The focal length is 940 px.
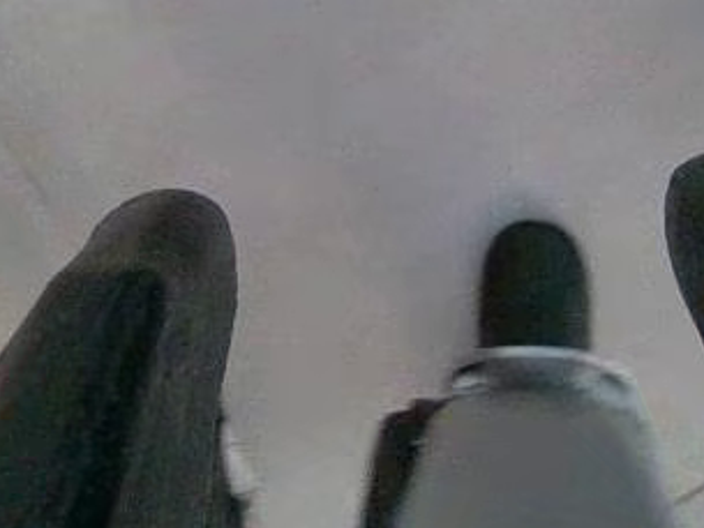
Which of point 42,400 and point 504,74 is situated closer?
point 42,400

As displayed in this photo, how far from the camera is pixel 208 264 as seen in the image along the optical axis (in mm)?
89

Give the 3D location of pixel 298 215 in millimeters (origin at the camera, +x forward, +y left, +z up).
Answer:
(643, 38, 35)

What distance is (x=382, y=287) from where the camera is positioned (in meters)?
0.640

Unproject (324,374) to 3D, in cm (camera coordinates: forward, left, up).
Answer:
(65.7, 2.0, -7.5)

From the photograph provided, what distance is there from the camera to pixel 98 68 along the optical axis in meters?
0.650

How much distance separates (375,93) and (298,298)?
0.153 metres

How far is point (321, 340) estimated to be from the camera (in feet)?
2.145

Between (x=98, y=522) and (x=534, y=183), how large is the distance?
568 millimetres

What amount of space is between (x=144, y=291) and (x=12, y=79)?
650mm

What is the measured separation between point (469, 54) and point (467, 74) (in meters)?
0.014

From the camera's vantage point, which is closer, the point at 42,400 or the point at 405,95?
the point at 42,400

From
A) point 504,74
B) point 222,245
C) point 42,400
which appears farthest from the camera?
point 504,74

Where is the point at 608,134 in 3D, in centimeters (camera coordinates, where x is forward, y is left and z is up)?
(59.3, -16.4, 8.4)

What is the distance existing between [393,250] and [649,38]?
0.713ft

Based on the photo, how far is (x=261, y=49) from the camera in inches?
24.63

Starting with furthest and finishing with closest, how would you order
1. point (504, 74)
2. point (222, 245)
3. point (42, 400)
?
point (504, 74)
point (222, 245)
point (42, 400)

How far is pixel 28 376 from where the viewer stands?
0.066 m

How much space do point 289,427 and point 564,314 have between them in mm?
216

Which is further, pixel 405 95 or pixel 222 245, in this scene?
pixel 405 95

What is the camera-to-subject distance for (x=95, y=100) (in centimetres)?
65.5

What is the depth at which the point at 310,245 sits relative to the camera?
64.5cm

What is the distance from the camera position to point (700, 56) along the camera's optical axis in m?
0.574
